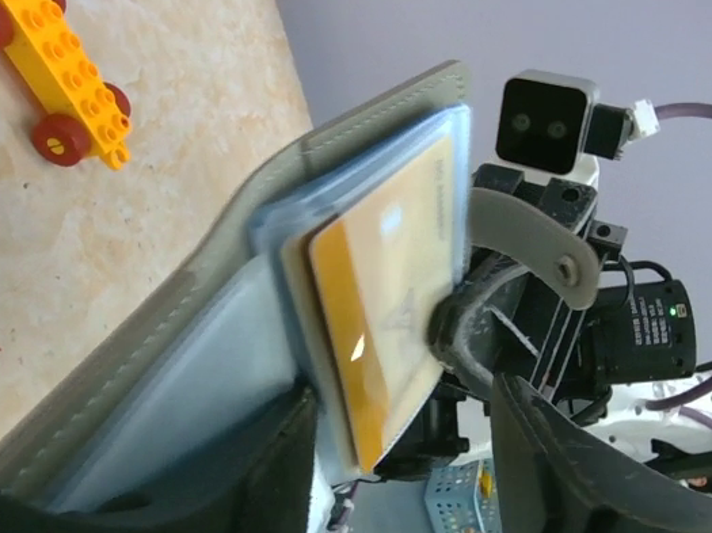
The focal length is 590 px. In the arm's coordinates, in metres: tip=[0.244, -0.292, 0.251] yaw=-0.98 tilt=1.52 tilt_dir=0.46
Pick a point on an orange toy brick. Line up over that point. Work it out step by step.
Orange toy brick: pixel (6, 21)
Where the gripper would land: (366, 396)
Gap right in the image ≈ -0.041 m
Gap up in the image ≈ 0.213 m
Image right, in the arm's axes = (cos(yaw), sin(yaw)) = (cos(-0.98), sin(-0.98)) = (0.557, -0.830)
Image up, in the arm's axes = (-sin(yaw), cos(yaw)) = (0.830, 0.557)
Move = gap right * image right + gap up * image up = -0.041 * (0.557, -0.830) + 0.213 * (0.830, 0.557) = (0.154, 0.153) m
Target = tip + move = (0.244, -0.292) + (0.154, 0.153) = (0.398, -0.139) m
Length of the move = sqrt(0.154^2 + 0.153^2) = 0.217 m
Lined up already (within 0.02 m)? 0.217 >= 0.02, so no
